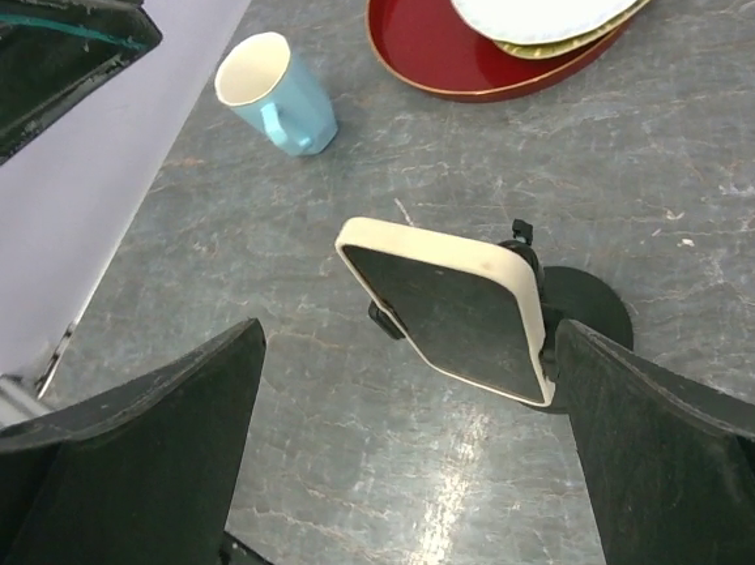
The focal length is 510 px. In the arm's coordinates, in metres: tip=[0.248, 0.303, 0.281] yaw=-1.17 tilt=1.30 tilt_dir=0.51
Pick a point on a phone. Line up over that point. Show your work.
Phone: pixel (460, 298)
Going straight down, the gripper lands at: (515, 402)
Gap right in the image ~ 0.006 m, ignoring height (the point only appears left of the landing spot because of the viewpoint)
Gap up in the image ~ 0.021 m
Image right, in the arm's axes = (cos(yaw), sin(yaw)) = (cos(-1.17), sin(-1.17)) = (0.390, -0.921)
Image up, in the arm's axes = (-sin(yaw), cos(yaw)) = (0.921, 0.390)
Move = gap right * image right + gap up * image up = 0.006 * (0.390, -0.921) + 0.021 * (0.921, 0.390) = (0.022, 0.003) m
Target = tip + move = (0.248, 0.303) + (0.022, 0.003) = (0.270, 0.306) m
Distance to move = sqrt(0.022**2 + 0.003**2) = 0.022 m
Lined up to begin with (within 0.02 m)? 0.022 >= 0.02, so no
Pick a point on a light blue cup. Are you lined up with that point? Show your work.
Light blue cup: pixel (274, 102)
Going straight down, the gripper lands at: (515, 402)
Gap right in the image ~ -0.195 m
Gap up in the image ~ 0.276 m
Image right, in the arm's axes = (cos(yaw), sin(yaw)) = (cos(-1.17), sin(-1.17)) = (0.390, -0.921)
Image up, in the arm's axes = (-sin(yaw), cos(yaw)) = (0.921, 0.390)
Move = gap right * image right + gap up * image up = -0.195 * (0.390, -0.921) + 0.276 * (0.921, 0.390) = (0.178, 0.287) m
Target = tip + move = (0.248, 0.303) + (0.178, 0.287) = (0.426, 0.590) m
Distance to move = sqrt(0.178**2 + 0.287**2) = 0.338 m
Lined up (within 0.02 m)? 0.338 >= 0.02, so no
